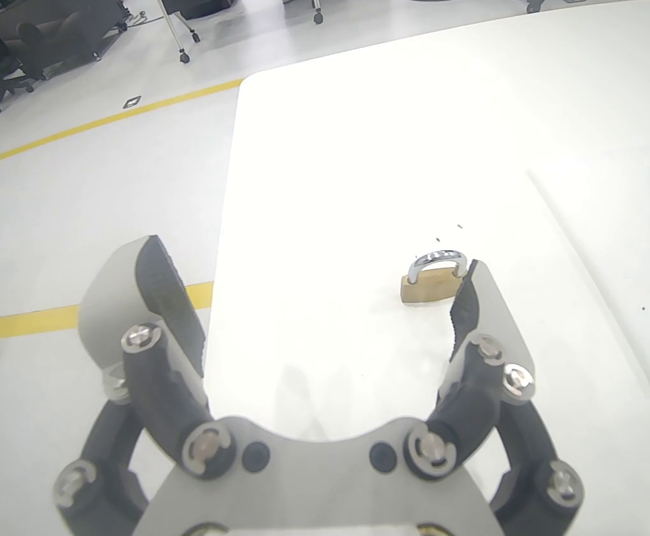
> Roughly how far is the surface at (x=266, y=307) from the surface at (x=45, y=415) in the actual scene (centimeters)? No need to be exact.
123cm
> What's the z-distance of the surface at (x=344, y=269) from the camera (centimeters)? No need to be exact.
26cm
> How far away does the surface at (x=513, y=499) sit from the point where this was shot (centimeters)? No need to be exact.
7cm
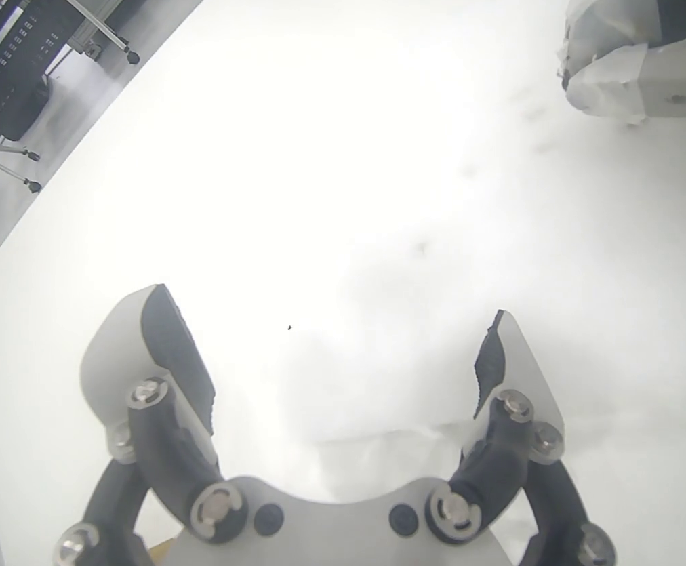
> Roughly how far is the surface at (x=644, y=478) from the surface at (x=232, y=383) in the actual scene (centimeters)? No need to be exact.
19cm
> What's the z-distance of the surface at (x=442, y=106) from the camera (centimeters)? No need to be exact.
18cm
> How far away does the surface at (x=304, y=346) sit from the point where this was shot (centimeters)? No need to be exact.
17cm
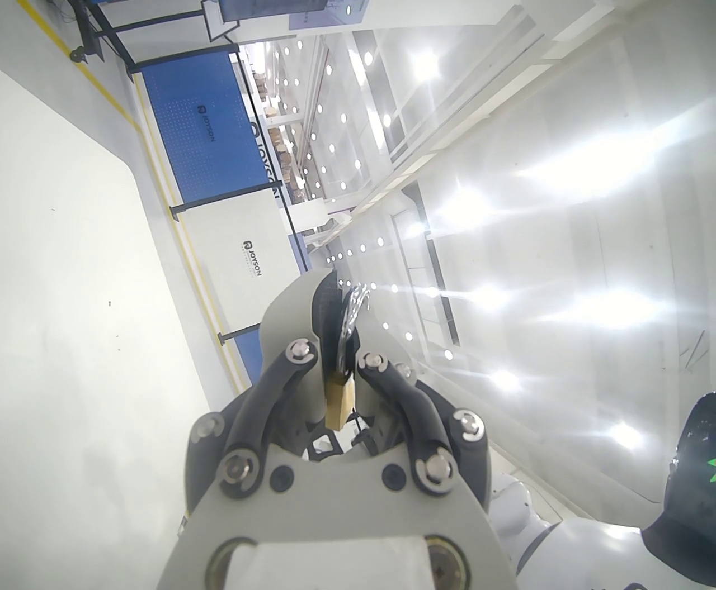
> Roughly how far is the surface at (x=306, y=188) from the surface at (x=549, y=114) in the actual scene (centimeters)? No need to be exact.
563cm
> What's the z-distance of the surface at (x=549, y=114) from the camera (centimeters)? No need to be exact.
297cm
> How far away does the surface at (x=239, y=295) sit from the point where this was shot (centimeters)? No need to be exact.
291cm
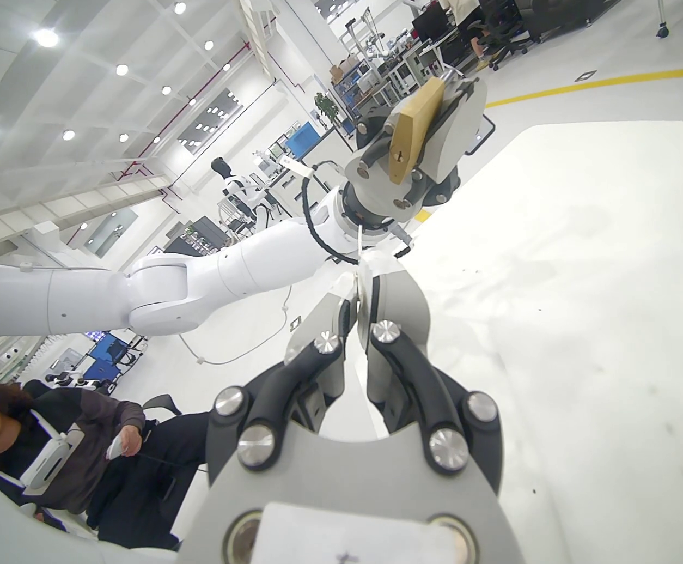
> Roughly how far is the surface at (x=202, y=86) from the surface at (x=144, y=110) in the actual scene (centimeters)? No need to be exact.
136cm
> What's the z-distance of the surface at (x=144, y=110) from the camera (centimeters)? No need to be exact.
425cm
> How far away does the surface at (x=157, y=135) sit from the point where this was shot (centimeters)? No need to be exact.
503cm
